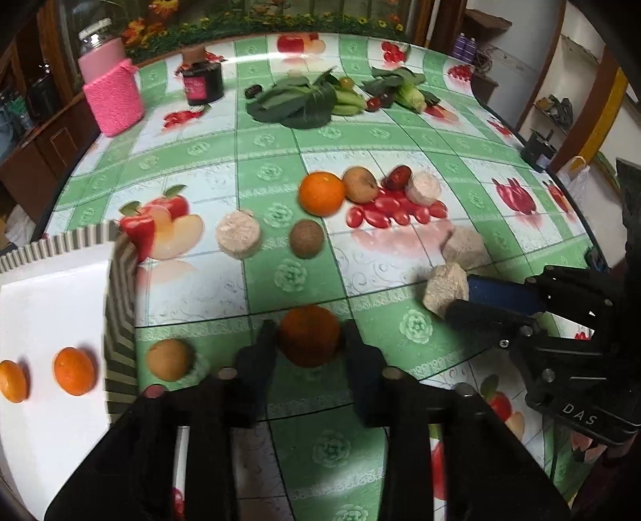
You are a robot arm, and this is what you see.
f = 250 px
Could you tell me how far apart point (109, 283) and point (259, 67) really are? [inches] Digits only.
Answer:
16.8
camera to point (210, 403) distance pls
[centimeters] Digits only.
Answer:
6.1
